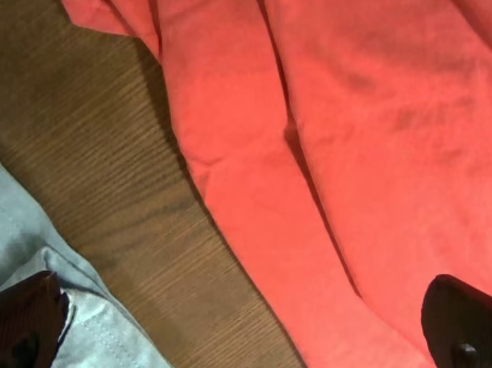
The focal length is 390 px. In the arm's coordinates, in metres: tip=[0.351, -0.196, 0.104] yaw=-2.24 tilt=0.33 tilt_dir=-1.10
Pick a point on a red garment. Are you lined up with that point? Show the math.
Red garment: pixel (434, 47)
Where the gripper would land: (215, 194)
Gap right in the picture ≈ 0.116 m
Gap up in the picture ≈ 0.075 m
Picture right, in the arm's axes = (cos(yaw), sin(yaw)) = (cos(-2.24), sin(-2.24)) = (-0.620, -0.784)
Picture up, in the arm's axes = (-sin(yaw), cos(yaw)) = (0.784, -0.620)
Move = gap right × picture right + gap up × picture up = 0.116 × (-0.620, -0.784) + 0.075 × (0.784, -0.620) = (-0.013, -0.137) m
Goal = tip + move = (0.351, -0.196) + (-0.013, -0.137) = (0.338, -0.333) m
Distance to move = √((-0.013)² + (-0.137)²) = 0.138 m
Lined up (within 0.02 m)? 0.138 ≥ 0.02, so no
